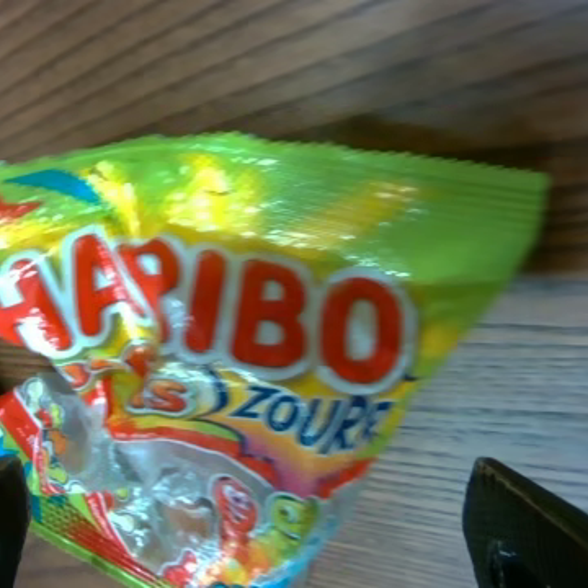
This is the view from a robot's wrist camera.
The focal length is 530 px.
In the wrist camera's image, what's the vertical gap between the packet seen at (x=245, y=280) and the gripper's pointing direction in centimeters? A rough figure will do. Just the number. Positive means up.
3

